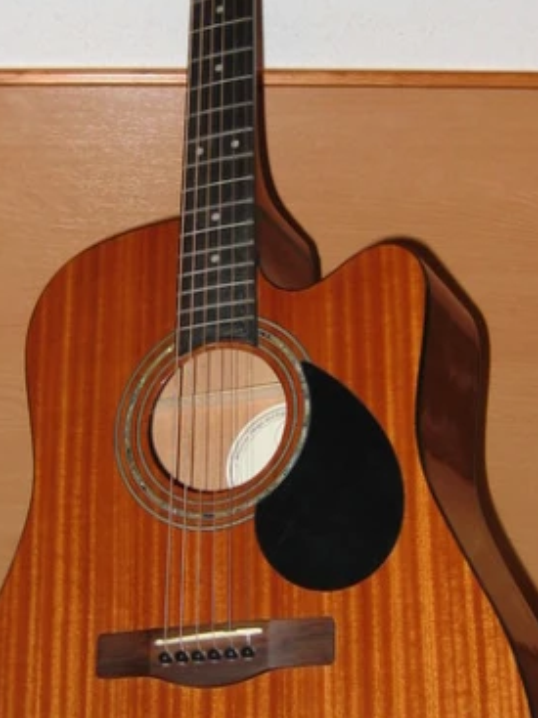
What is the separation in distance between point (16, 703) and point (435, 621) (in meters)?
0.34

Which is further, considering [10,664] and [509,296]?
[509,296]

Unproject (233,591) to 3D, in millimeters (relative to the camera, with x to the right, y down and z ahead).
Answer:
(-27, 179, 847)

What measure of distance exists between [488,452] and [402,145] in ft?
1.31

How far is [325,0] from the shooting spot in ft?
4.30

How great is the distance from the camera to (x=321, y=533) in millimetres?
835

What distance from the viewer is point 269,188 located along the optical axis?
1.01m

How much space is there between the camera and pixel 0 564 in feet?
4.63

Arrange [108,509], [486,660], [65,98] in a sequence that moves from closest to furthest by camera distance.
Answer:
[486,660] → [108,509] → [65,98]

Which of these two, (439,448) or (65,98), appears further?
(65,98)

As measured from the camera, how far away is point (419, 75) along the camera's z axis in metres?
1.30

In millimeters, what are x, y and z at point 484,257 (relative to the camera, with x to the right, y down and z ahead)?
(262, -124, 1354)

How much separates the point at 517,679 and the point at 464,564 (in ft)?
0.28

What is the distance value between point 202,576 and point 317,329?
0.71ft

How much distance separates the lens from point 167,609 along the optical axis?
0.86 m

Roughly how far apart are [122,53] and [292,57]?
0.20 m

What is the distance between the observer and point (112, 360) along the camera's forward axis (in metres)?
0.96

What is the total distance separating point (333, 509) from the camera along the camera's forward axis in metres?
0.84

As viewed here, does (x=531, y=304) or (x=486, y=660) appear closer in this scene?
(x=486, y=660)

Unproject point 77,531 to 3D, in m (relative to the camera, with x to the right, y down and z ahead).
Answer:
(-0.16, 0.14, 0.91)

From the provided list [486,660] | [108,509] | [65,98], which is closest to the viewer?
[486,660]

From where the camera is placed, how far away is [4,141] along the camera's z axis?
131 centimetres

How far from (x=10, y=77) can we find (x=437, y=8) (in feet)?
1.68
